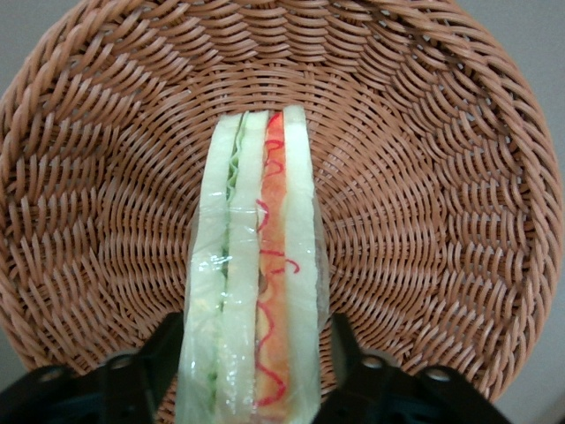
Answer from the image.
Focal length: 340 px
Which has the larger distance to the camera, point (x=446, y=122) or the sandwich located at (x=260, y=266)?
Point (x=446, y=122) is the more distant one.

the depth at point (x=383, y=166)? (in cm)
I'd estimate 20.0cm.

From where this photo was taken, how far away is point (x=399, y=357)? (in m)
Around 0.224m.

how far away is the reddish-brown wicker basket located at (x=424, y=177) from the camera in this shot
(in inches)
The camera is 8.0in from the reddish-brown wicker basket located at (x=424, y=177).

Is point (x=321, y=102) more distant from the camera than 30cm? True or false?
False

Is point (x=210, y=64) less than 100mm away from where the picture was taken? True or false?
False

